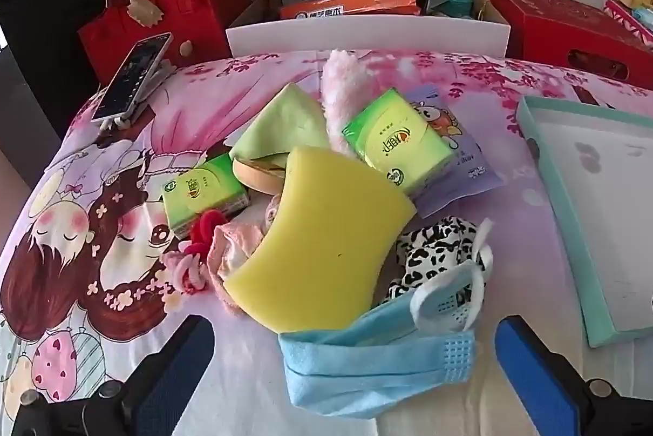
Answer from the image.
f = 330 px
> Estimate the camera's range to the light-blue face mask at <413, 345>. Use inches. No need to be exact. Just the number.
4
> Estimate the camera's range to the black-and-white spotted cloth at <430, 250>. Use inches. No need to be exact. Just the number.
7
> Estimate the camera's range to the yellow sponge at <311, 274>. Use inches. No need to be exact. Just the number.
6
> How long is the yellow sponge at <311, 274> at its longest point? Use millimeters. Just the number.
96
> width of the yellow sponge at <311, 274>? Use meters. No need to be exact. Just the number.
0.06
